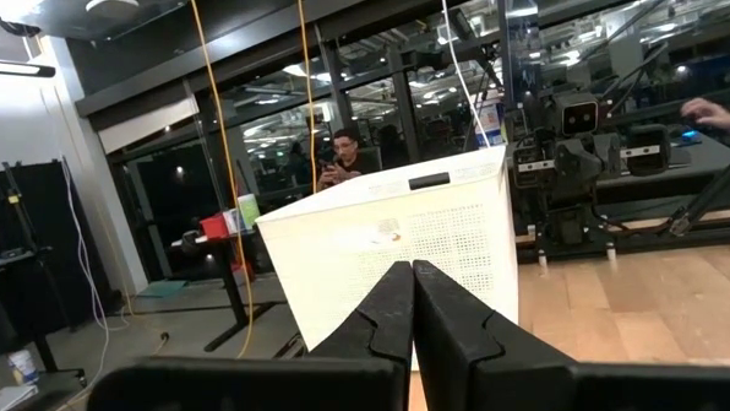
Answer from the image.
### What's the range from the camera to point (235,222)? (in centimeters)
243.7 cm

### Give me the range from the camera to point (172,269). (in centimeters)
442.3 cm

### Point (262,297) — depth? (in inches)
135.1 in

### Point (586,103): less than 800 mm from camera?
yes

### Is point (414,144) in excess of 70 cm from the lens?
yes

